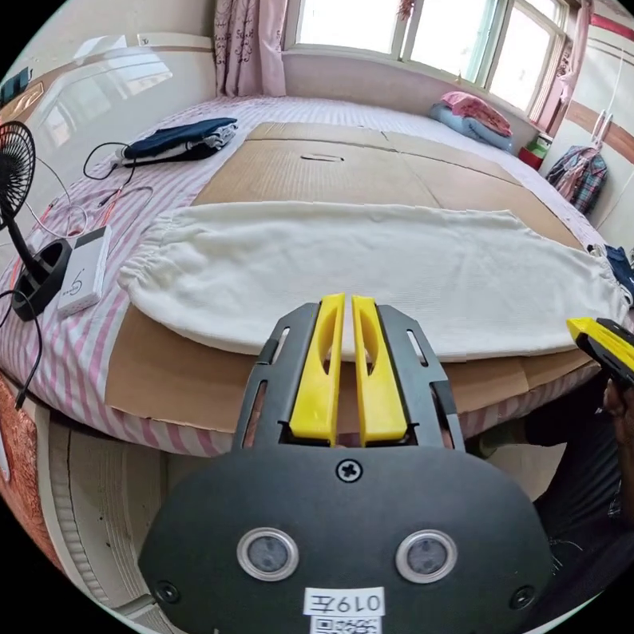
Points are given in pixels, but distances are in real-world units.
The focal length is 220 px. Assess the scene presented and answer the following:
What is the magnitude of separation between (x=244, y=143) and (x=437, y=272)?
0.905 metres

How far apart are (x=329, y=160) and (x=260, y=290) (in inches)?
23.70

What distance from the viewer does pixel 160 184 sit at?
56.3 cm

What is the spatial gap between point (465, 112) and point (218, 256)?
2.710 meters

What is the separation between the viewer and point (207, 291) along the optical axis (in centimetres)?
31.0

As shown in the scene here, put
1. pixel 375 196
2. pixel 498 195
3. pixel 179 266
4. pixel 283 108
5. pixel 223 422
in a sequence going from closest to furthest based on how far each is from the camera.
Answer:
pixel 223 422
pixel 179 266
pixel 375 196
pixel 498 195
pixel 283 108

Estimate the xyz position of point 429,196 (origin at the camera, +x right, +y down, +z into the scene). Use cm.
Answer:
(33.8, -36.5, 57.0)

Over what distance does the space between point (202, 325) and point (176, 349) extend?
0.062 meters

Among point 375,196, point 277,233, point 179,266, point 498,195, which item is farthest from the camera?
point 498,195

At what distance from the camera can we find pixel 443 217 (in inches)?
18.44

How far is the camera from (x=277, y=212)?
1.368 feet

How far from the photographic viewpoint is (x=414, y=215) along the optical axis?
457 millimetres

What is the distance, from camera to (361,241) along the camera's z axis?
1.321 ft

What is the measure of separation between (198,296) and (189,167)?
0.674m

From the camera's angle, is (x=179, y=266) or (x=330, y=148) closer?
(x=179, y=266)

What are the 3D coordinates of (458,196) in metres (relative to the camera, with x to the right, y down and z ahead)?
(0.478, -0.407, 0.601)

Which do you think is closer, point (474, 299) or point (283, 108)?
point (474, 299)

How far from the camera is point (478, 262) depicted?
40.4cm

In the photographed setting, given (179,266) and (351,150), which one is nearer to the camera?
(179,266)

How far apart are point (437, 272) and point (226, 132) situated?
101.2 cm

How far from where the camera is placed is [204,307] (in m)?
0.294

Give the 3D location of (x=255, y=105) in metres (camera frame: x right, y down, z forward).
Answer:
(-0.566, -1.711, 1.312)

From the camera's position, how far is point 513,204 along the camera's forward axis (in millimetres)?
661
